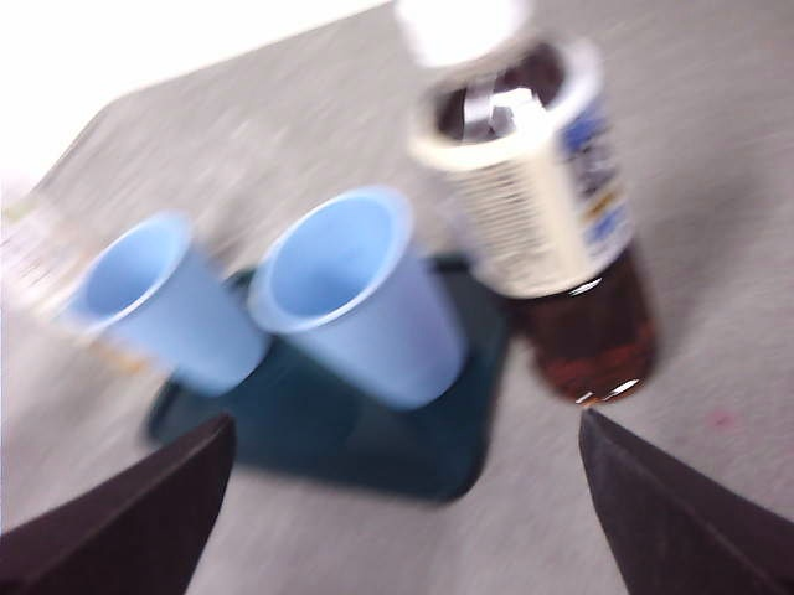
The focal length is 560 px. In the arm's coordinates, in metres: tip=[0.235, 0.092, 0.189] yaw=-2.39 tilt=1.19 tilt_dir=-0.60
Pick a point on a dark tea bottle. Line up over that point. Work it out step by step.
Dark tea bottle: at (534, 211)
Spot straight below the gripper: below the image
Offset right in the image ~ 0.034 m
Offset up in the image ~ 0.082 m
Image right, in the arm's axes = (cos(yaw), sin(yaw)) = (cos(-2.39), sin(-2.39)) = (-0.731, -0.683)
Image up, in the arm's axes = (-sin(yaw), cos(yaw)) = (0.683, -0.731)
Move = offset right * image right + offset up * image up = 0.034 * (-0.731, -0.683) + 0.082 * (0.683, -0.731) = (0.031, -0.083) m
Target = tip + move = (0.235, 0.092) + (0.031, -0.083) = (0.266, 0.009) m
Length of the move = sqrt(0.031**2 + (-0.083)**2) = 0.089 m
Lined up already (within 0.02 m)? 0.089 >= 0.02, so no
